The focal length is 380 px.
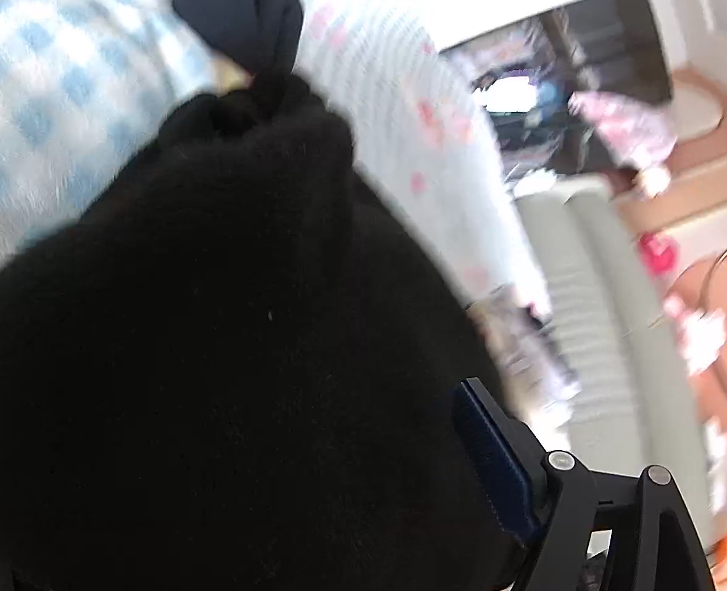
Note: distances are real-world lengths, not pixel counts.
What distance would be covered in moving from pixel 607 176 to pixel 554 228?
21.87 inches

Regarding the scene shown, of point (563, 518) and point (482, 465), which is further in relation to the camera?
point (482, 465)

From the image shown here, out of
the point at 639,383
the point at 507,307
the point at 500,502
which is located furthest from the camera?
the point at 639,383

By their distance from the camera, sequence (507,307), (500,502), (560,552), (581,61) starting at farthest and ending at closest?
(581,61) > (507,307) > (500,502) > (560,552)

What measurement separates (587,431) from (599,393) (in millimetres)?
118

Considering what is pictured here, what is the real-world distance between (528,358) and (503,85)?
69.81 inches

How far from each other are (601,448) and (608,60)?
1926 millimetres

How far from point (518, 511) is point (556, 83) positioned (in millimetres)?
2196

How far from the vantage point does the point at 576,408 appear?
0.897 metres

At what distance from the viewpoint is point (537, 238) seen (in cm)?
125.9

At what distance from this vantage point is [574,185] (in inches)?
52.94

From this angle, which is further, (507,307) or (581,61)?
(581,61)

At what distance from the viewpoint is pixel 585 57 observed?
1473 mm

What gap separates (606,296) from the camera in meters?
1.056

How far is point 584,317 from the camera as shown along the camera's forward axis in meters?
1.043

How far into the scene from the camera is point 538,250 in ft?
4.031

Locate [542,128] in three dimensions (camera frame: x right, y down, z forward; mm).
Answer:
(1002, -893, 1766)

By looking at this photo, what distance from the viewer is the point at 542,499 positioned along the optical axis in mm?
68

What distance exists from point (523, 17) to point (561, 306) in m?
1.438

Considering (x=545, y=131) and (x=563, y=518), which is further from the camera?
(x=545, y=131)

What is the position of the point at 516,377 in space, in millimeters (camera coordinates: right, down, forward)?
(200, 107, 457)

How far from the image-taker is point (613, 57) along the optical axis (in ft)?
4.687

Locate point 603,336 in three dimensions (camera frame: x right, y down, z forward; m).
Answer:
(0.739, 0.130, 0.985)
